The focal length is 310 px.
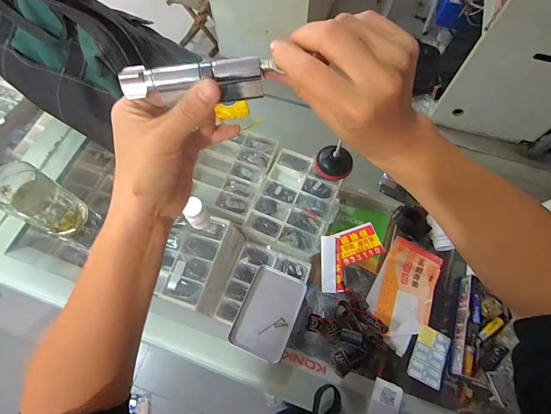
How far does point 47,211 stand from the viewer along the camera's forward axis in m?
0.522

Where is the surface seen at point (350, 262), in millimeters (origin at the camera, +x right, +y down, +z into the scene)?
(132, 97, 544)

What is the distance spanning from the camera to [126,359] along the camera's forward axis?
26.5 cm

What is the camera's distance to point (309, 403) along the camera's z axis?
0.459 metres

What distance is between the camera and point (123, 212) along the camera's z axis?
0.686ft

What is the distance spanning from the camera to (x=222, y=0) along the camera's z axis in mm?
1594

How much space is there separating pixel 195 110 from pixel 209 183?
0.593 metres

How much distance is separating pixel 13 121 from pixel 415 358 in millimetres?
1183

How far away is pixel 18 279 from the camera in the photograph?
55.1 cm

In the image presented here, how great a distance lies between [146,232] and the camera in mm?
225

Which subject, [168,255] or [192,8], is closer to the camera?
[168,255]

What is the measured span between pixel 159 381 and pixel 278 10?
1.758m

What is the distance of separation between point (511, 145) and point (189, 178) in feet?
6.719

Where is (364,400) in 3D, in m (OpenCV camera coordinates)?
(0.133, 0.290, 0.464)

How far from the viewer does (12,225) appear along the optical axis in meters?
0.573

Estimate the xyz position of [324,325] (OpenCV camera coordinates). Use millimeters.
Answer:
(78, 188, 493)

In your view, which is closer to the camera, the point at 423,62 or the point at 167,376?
the point at 167,376

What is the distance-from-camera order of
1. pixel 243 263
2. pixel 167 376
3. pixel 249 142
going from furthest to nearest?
pixel 167 376, pixel 249 142, pixel 243 263

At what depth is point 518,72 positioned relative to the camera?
145.1cm

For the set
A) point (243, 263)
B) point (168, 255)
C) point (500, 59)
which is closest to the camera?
point (168, 255)

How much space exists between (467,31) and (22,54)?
1.901 m

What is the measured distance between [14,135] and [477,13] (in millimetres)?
2029
